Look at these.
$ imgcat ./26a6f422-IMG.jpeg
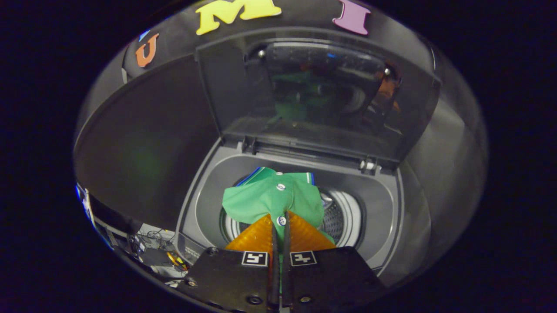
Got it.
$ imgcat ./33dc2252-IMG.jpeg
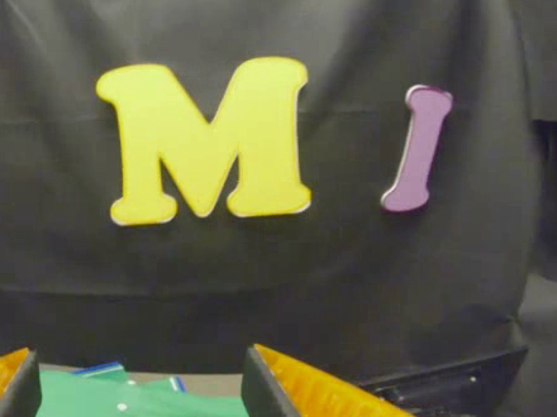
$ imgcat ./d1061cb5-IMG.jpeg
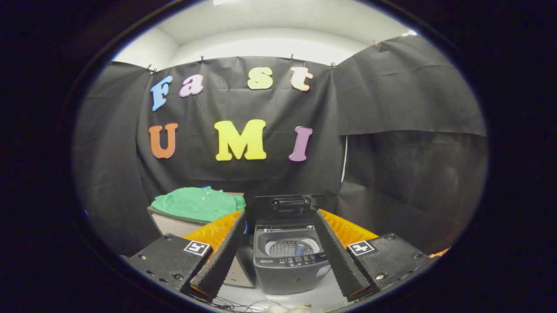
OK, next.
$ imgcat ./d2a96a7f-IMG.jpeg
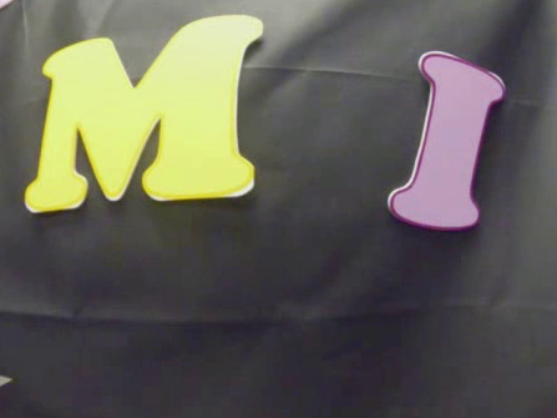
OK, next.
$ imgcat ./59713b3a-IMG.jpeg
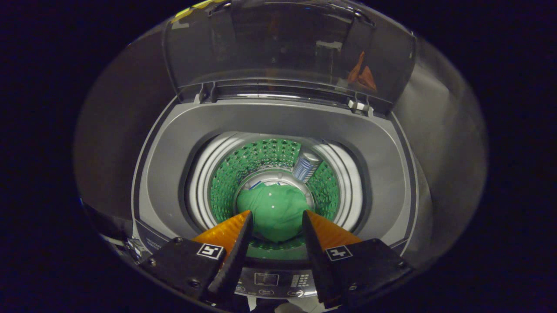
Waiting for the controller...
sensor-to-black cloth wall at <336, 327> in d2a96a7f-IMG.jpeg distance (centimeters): 51
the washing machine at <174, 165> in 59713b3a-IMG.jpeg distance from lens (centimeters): 17
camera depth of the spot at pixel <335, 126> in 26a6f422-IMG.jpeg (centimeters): 21
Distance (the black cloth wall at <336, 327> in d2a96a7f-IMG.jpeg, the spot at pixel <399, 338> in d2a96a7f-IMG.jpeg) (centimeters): 9
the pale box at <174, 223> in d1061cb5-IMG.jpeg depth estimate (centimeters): 34
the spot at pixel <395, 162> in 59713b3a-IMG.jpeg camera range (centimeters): 14
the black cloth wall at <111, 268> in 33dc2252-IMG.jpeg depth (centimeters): 70
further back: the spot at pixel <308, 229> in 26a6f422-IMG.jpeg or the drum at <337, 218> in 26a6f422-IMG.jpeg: drum at <337, 218> in 26a6f422-IMG.jpeg
